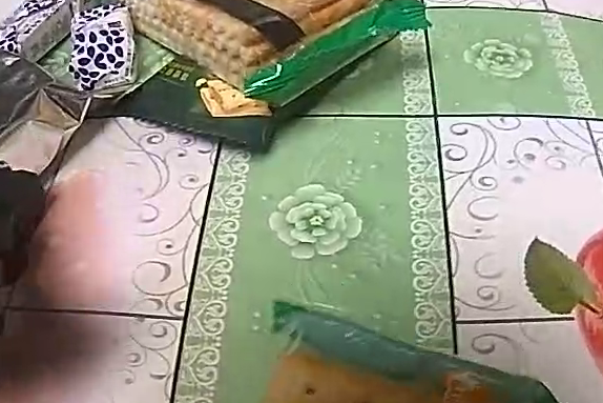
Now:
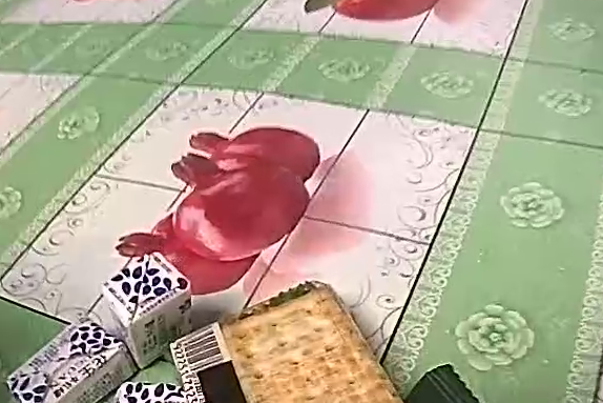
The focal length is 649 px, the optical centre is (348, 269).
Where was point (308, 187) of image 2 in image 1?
out of view
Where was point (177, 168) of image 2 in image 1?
out of view
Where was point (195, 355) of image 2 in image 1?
out of view
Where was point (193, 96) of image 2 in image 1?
out of view
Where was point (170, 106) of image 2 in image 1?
out of view
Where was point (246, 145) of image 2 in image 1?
out of view
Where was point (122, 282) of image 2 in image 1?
out of view
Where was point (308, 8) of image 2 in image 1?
out of view
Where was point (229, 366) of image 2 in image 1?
out of view
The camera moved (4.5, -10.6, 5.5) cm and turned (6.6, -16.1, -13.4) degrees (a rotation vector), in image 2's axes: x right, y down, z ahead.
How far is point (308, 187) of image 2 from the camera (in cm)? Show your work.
Same point in image 1: out of view, so can't triangulate
Estimated depth ≈ 23.2 cm
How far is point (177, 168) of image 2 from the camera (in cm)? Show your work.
Same point in image 1: out of view, so can't triangulate
Estimated depth ≈ 24.6 cm
